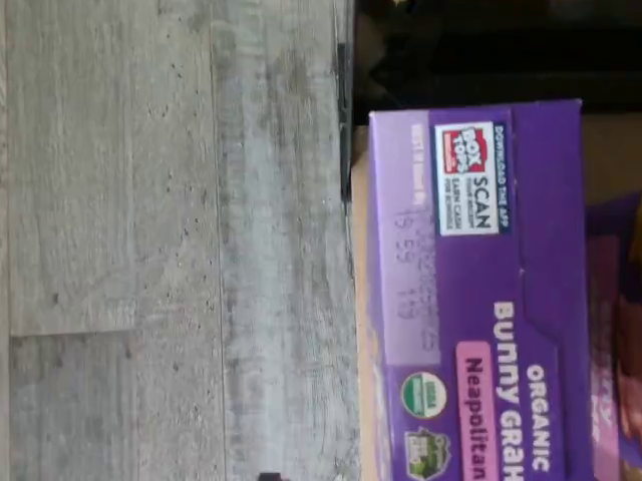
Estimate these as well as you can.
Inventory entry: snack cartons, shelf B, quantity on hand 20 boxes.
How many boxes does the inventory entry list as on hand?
The entry lists 20 boxes on hand.
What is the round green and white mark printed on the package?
A USDA Organic seal
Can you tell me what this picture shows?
A purple box of organic Neapolitan bunny grahams sits in a cardboard container beside a grey wood-look floor.
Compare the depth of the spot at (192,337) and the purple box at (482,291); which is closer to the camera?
the purple box at (482,291)
